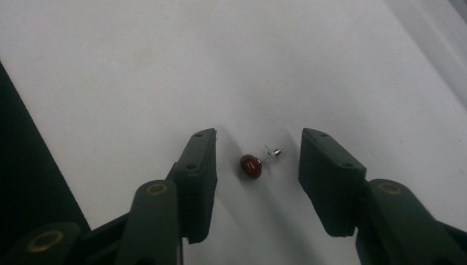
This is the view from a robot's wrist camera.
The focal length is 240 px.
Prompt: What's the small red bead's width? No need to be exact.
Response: Something like 11 mm.

